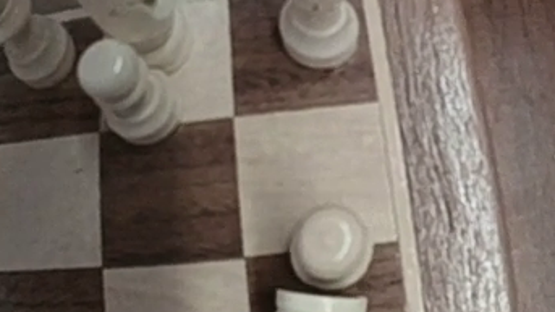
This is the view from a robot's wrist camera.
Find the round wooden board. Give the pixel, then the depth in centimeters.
I don't see the round wooden board anywhere in the frame.
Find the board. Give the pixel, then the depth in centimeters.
(436, 146), 11 centimetres
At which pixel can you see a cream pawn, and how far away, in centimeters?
(332, 246), 9 centimetres
